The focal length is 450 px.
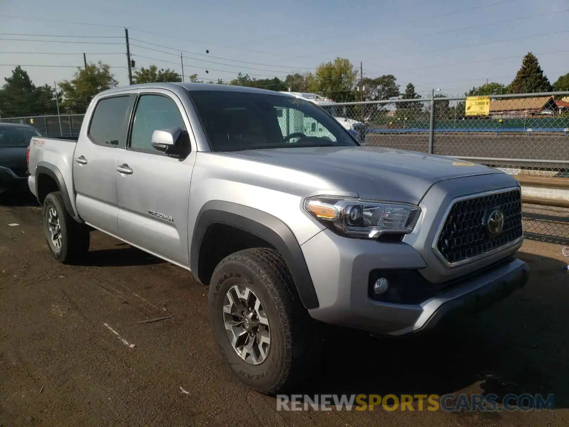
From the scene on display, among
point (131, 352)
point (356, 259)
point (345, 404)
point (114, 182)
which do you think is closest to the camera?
point (356, 259)

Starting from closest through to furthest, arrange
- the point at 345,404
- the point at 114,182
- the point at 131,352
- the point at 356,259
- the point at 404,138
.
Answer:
the point at 356,259 → the point at 345,404 → the point at 131,352 → the point at 114,182 → the point at 404,138

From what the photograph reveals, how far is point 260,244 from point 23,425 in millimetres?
1676

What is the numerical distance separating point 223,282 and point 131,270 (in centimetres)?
264

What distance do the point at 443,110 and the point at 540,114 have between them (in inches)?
122

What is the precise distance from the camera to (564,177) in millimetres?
7262

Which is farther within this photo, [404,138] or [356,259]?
[404,138]

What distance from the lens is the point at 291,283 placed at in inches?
98.2

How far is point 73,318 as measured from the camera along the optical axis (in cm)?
387

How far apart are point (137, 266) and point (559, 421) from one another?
4.27 metres

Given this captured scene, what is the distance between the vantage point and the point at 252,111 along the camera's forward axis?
3.81 metres

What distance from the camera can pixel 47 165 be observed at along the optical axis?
5.22 meters

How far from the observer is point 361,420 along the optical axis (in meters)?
2.55

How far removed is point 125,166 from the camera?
391 cm

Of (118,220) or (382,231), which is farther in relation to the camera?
(118,220)

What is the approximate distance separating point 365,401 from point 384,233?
1110mm

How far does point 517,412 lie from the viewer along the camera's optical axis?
2.62 metres

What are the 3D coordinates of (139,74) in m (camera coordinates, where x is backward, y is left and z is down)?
(-46.19, 14.88, -14.23)

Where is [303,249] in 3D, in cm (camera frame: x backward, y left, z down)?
(-237, -10, 19)

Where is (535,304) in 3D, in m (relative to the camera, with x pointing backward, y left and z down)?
(-4.18, -2.32, 0.84)

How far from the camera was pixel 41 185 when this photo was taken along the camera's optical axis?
568cm

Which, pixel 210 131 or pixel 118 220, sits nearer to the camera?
pixel 210 131

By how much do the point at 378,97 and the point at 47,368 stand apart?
2073 inches
